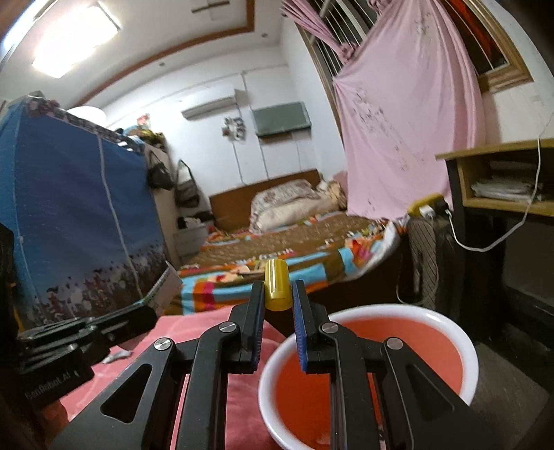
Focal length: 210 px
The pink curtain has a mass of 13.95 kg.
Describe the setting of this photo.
It is a cluttered bedroom with a bed against the far wall.
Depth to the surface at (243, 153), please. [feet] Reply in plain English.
Along the camera's viewing axis, the surface at (243, 153) is 8.7 feet out.
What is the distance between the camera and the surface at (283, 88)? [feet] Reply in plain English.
The surface at (283, 88) has a depth from the camera of 8.4 feet.
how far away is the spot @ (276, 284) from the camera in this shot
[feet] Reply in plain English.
Looking through the camera, the spot @ (276, 284) is about 0.4 feet away.
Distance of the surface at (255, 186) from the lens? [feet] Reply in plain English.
The camera sees the surface at (255, 186) at a depth of 8.6 feet.
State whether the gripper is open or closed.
Nearly closed, on a yellowish object
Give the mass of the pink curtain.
The pink curtain has a mass of 13.95 kg.
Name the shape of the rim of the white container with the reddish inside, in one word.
Round
